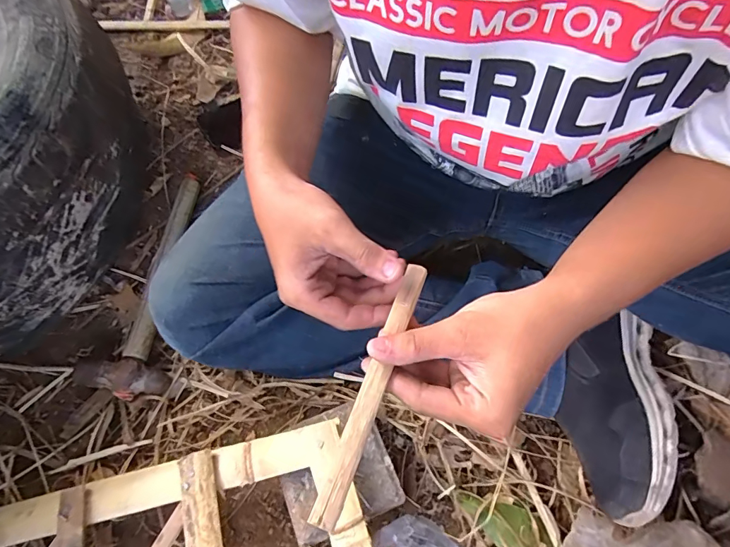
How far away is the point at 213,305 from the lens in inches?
14.88

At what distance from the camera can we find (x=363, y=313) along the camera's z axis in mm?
297

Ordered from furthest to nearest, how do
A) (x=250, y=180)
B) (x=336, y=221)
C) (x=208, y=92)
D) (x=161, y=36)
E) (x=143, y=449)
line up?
(x=161, y=36) → (x=208, y=92) → (x=143, y=449) → (x=250, y=180) → (x=336, y=221)

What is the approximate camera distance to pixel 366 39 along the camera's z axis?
0.284 m

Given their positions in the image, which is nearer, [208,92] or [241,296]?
[241,296]

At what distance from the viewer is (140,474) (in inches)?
14.65

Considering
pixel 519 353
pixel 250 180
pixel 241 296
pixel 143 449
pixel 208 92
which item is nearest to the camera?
pixel 519 353

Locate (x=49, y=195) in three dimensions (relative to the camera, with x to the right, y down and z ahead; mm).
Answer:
(-293, -72, 392)

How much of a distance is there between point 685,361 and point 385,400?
1.105ft

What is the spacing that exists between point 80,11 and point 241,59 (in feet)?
0.990

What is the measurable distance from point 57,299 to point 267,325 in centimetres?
24.7

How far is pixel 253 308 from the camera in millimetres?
381

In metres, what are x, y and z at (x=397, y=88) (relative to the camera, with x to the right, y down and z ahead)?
(0.022, -0.131, 0.309)

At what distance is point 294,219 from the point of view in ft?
0.929

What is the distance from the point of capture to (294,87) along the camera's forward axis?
346 mm

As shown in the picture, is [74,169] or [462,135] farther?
[74,169]

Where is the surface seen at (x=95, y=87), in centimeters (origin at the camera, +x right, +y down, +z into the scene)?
(-29.0, -19.9, 45.7)

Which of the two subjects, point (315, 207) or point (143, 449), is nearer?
point (315, 207)

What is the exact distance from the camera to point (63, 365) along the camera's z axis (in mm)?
487

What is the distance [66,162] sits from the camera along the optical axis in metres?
0.405

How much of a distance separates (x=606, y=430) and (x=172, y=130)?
70.6cm

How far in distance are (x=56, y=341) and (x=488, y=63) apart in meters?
0.537

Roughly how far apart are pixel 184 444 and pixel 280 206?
301 millimetres
